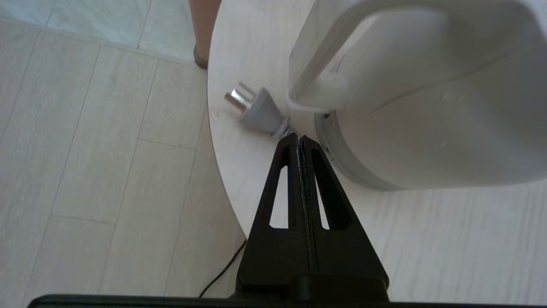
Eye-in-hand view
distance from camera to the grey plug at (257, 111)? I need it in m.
0.237
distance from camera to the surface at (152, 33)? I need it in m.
1.037
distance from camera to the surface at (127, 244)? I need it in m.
0.927
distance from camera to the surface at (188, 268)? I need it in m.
0.949
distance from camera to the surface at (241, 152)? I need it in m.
0.257
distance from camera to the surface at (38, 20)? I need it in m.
0.971
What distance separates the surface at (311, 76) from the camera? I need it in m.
0.162
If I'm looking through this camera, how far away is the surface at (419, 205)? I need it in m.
0.285
